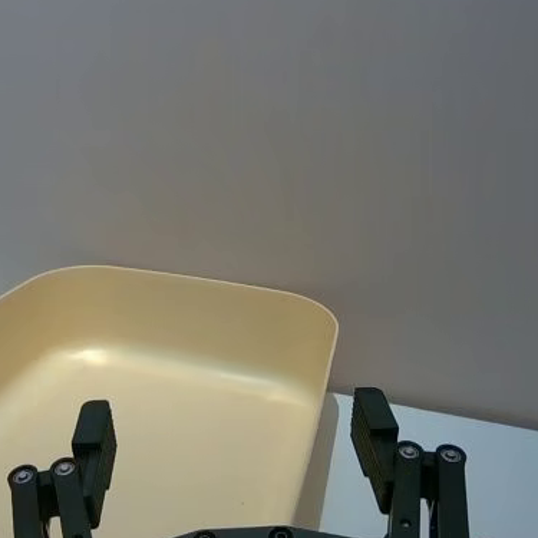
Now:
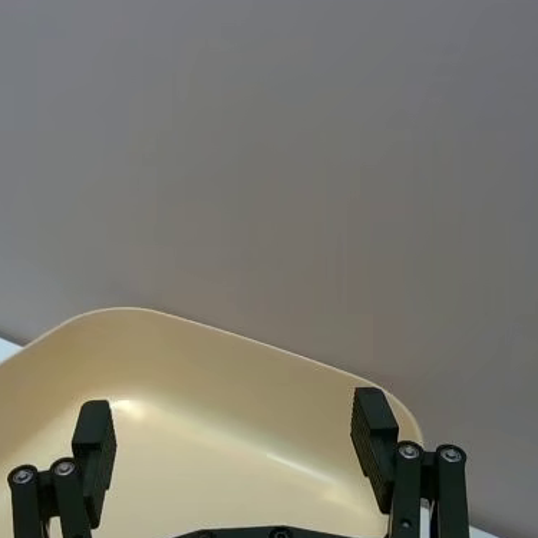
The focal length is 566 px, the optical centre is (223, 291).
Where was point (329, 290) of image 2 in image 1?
[253, 221]
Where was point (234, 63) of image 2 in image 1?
[157, 43]
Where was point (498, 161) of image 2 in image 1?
[365, 97]
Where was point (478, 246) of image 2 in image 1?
[361, 165]
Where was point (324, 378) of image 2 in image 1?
[258, 296]
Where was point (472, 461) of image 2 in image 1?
[383, 347]
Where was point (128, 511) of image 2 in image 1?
hidden
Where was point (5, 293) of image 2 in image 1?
out of view
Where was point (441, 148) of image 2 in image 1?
[323, 92]
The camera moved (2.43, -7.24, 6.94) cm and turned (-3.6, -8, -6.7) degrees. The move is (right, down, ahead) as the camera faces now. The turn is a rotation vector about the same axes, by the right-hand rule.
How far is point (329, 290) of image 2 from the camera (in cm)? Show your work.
Match in image 1: (253, 221)
Lens distortion: small
Without the rotation = (253, 221) rotated by (3.6, 8, 6.7) degrees = (344, 192)
Parallax in y = 192 - 290 = -98 px
Pixels from centre = 192 - 291 = -99 px
Depth = (focal length * move down - pixels from centre * move ahead) / parallax = (566 * (-7.24) - (-99) * 6.94) / (-98) = (-4097.84 - (-687.06)) / (-98) = -3410.78 / (-98) = 34.8 cm
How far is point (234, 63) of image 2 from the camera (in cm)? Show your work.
Match in image 1: (157, 43)
Lens distortion: small
Without the rotation = (157, 43) rotated by (3.6, 8, 6.7) degrees = (268, -1)
Parallax in y = -1 - 63 = -64 px
Pixels from centre = -1 - 291 = -292 px
Depth = (focal length * move down - pixels from centre * move ahead) / parallax = (566 * (-7.24) - (-292) * 6.94) / (-64) = (-4097.84 - (-2026.48)) / (-64) = -2071.36 / (-64) = 32.4 cm
